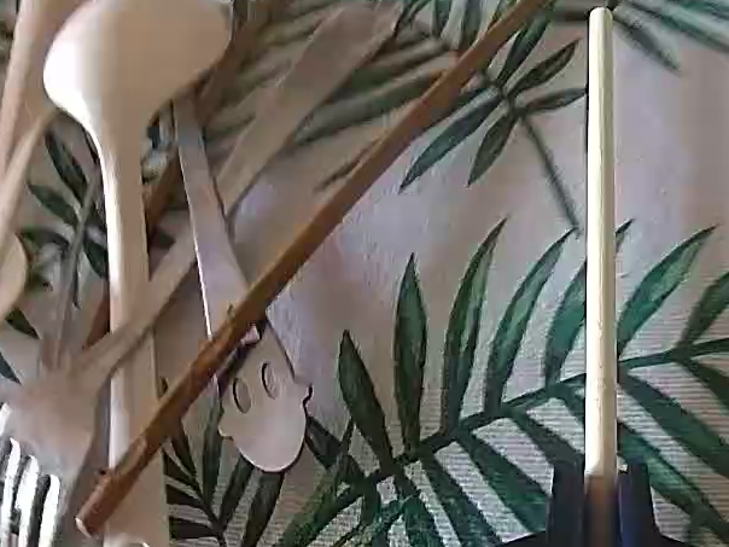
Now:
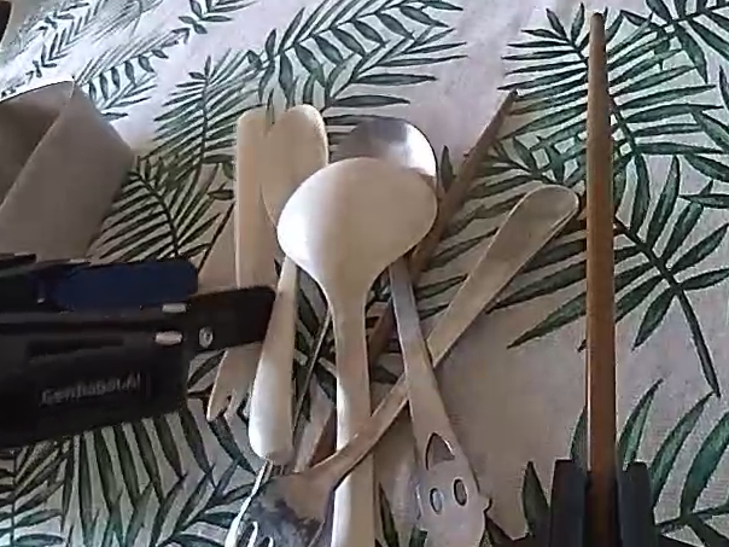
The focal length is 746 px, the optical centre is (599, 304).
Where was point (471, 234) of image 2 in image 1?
[270, 64]
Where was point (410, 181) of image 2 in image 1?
[199, 7]
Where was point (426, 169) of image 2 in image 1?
out of view
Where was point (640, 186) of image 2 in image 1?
[470, 3]
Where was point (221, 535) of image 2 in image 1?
out of view
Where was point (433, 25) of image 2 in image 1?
out of view
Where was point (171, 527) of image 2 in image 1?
out of view
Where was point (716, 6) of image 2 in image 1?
out of view
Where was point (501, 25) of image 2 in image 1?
out of view
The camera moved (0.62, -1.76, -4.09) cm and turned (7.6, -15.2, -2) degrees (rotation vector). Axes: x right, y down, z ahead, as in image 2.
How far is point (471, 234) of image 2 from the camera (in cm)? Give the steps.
In image 1: (270, 64)
Lens distortion: too large to triangulate
Estimated depth: about 24.4 cm
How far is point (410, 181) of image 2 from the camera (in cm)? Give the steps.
In image 1: (199, 7)
Lens distortion: too large to triangulate
Estimated depth: about 23.3 cm
